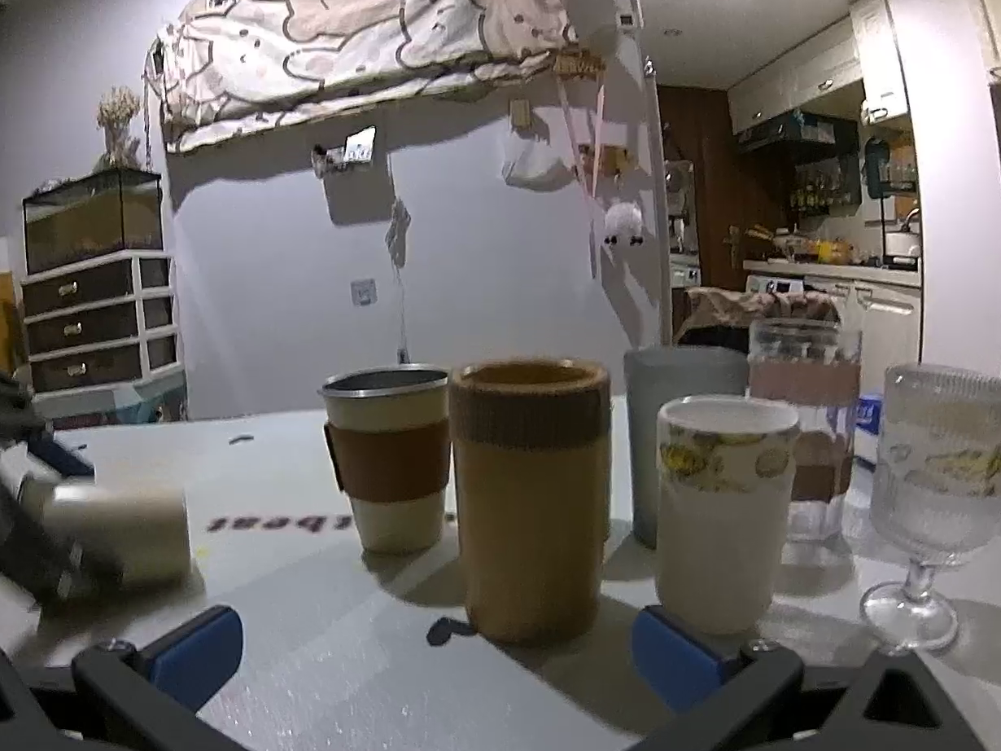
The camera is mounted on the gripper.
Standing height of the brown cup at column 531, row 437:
116 mm
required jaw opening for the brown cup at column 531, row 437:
65 mm
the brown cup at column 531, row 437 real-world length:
132 mm
